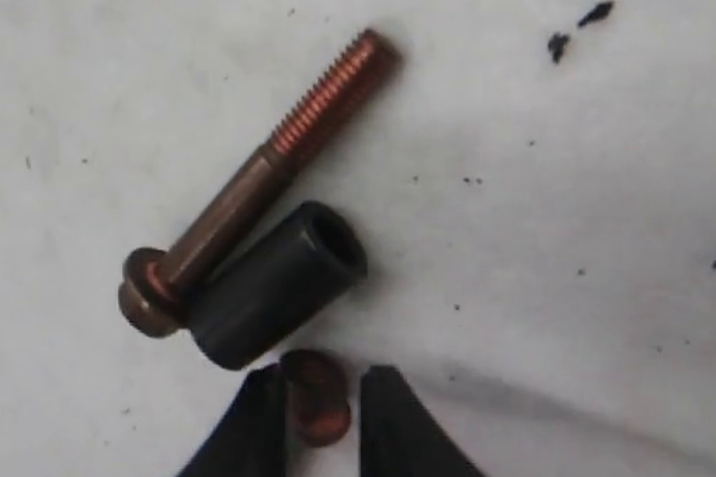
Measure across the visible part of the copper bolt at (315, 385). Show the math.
True span ~ 1.8 cm
Endpoints: (309, 350), (327, 445)
Span in pixels = sqrt((327 - 309)**2 + (445 - 350)**2) = 97 px
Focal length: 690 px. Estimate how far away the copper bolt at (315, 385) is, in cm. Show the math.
Distance from the camera = focal length * true span / span in pixels = 690 * 1.8 / 97 = 12.8 cm
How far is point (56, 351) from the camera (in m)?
0.168
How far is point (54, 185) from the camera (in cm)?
15.8
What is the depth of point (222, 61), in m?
0.132
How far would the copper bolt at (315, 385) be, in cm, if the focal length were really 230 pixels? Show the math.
Distance from the camera = focal length * true span / span in pixels = 230 * 1.8 / 97 = 4.3 cm
